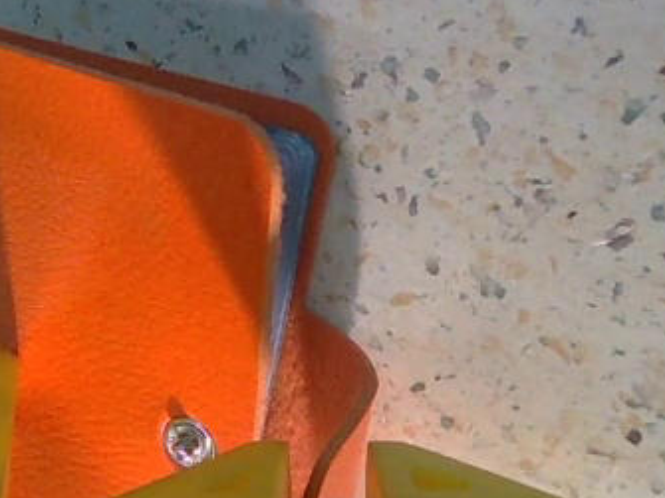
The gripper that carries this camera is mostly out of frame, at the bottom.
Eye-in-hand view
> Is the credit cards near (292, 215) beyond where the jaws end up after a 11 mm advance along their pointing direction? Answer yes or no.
Yes
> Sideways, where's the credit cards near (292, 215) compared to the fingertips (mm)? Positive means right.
-5
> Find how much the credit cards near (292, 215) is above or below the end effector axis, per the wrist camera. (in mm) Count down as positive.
-22
